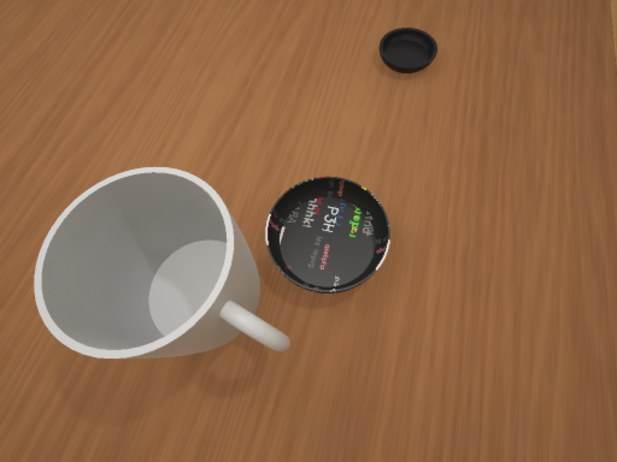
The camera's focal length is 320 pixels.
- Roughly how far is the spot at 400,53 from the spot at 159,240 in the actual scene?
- 30 cm
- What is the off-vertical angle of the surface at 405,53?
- 90 degrees
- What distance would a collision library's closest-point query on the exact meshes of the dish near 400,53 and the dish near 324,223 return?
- 15 cm
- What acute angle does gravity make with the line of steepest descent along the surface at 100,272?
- 2 degrees
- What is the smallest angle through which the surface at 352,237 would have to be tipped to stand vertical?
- 90 degrees
